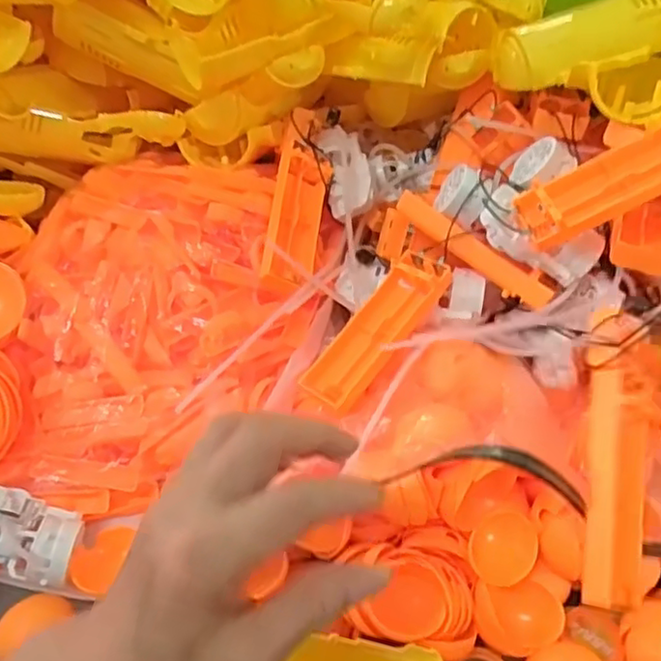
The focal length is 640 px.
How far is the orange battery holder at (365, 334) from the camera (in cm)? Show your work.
Edges: (436, 263), (321, 402)
True size ~ 10.9 cm
Size in pixels = sqrt((436 - 321)**2 + (402 - 263)**2) = 180 px
Distance = focal length * true size / size in pixels = 640 * 10.9 / 180 = 38.8 cm
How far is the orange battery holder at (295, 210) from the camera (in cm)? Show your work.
Edges: (311, 110), (282, 290)
True size ~ 12.4 cm
Size in pixels = sqrt((311 - 282)**2 + (290 - 110)**2) = 182 px
Distance = focal length * true size / size in pixels = 640 * 12.4 / 182 = 43.6 cm
